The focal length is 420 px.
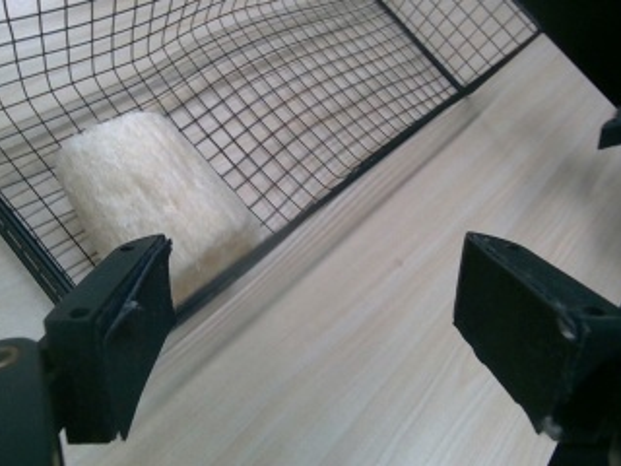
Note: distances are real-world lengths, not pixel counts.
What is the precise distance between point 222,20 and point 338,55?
3.82 inches

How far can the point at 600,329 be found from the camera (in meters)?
0.067

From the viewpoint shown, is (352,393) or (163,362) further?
(352,393)

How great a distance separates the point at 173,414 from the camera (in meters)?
0.188

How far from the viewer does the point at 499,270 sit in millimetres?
86

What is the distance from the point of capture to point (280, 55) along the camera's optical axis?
31.3 cm

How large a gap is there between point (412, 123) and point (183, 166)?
0.738 ft

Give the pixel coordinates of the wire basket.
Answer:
(328, 88)

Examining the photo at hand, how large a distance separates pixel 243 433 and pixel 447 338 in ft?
0.468

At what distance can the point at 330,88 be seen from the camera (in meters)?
0.323

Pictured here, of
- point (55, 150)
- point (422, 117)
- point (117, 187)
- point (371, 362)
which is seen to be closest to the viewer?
point (117, 187)

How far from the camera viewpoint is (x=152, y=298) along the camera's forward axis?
3.30 inches

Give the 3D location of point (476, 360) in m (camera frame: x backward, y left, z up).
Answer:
(-0.277, -0.105, -0.081)

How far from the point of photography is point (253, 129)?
0.276 metres

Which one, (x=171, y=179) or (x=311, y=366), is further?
(x=311, y=366)

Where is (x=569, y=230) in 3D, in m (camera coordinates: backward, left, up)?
(-0.376, -0.219, 0.003)

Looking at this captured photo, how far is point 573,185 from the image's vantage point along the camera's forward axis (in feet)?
1.337

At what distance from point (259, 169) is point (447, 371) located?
17.0 cm
